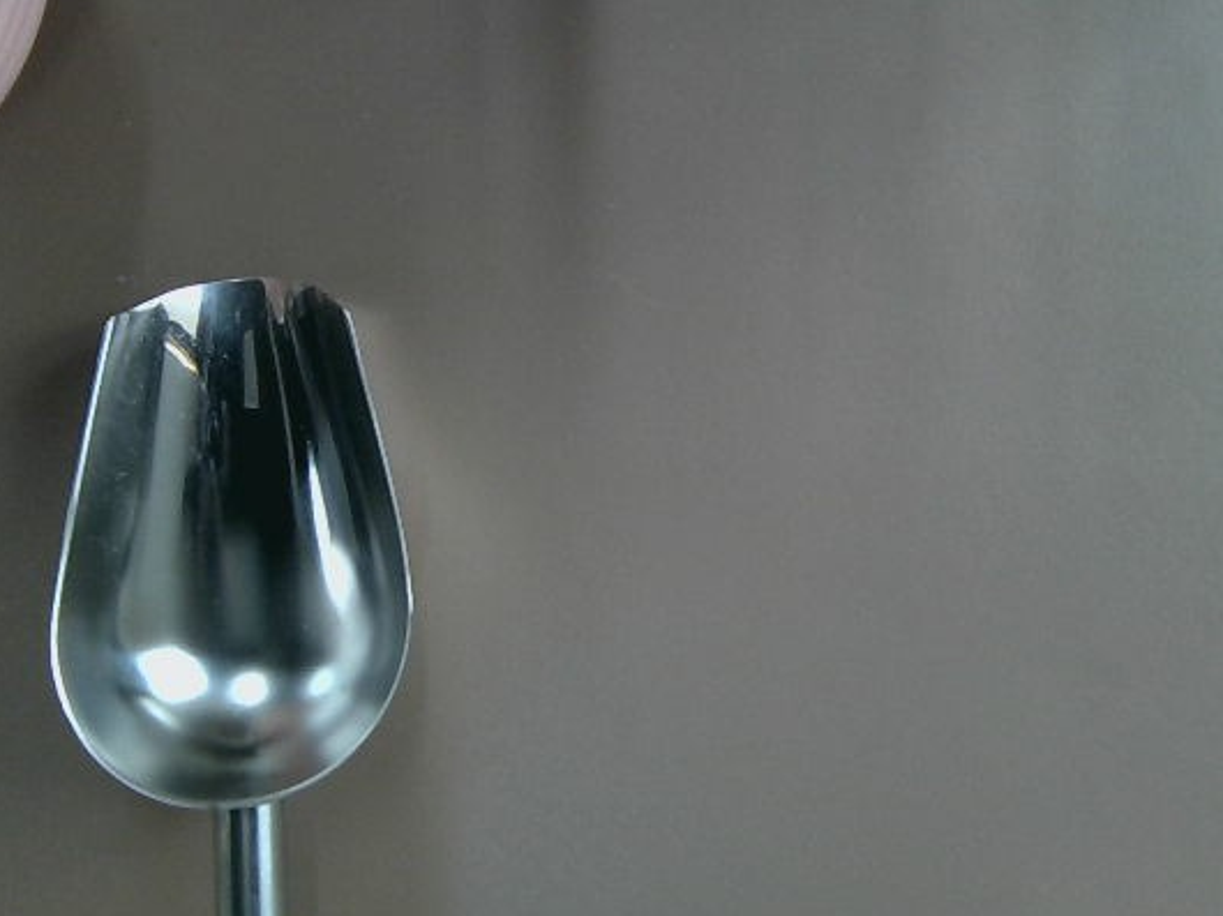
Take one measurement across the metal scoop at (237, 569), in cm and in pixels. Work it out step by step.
True size ≈ 14.8 cm
Edge pixels: (203, 806), (280, 284)
Size in pixels = √((280 - 203)² + (806 - 284)²) = 528 px
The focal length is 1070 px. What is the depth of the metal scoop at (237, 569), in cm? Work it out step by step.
Distance from the camera = focal length · true size / size in pixels = 1070 · 14.8 / 528 = 30.0 cm
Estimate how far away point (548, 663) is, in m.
0.337
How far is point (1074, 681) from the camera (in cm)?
34.9
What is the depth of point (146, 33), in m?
0.324
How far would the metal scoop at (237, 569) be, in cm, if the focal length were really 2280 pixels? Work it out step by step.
Distance from the camera = focal length · true size / size in pixels = 2280 · 14.8 / 528 = 63.9 cm
